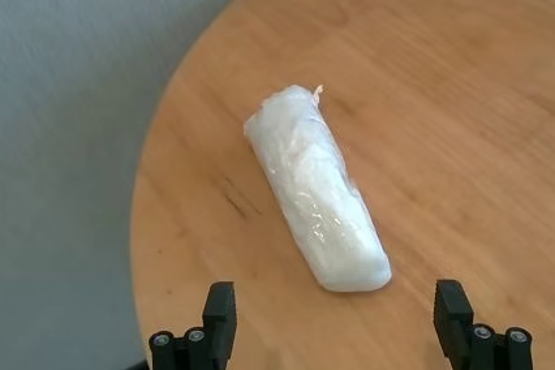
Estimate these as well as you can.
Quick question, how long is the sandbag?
roughly 5.1 inches
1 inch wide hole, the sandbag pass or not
no
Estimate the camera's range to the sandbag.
roughly 10.5 inches
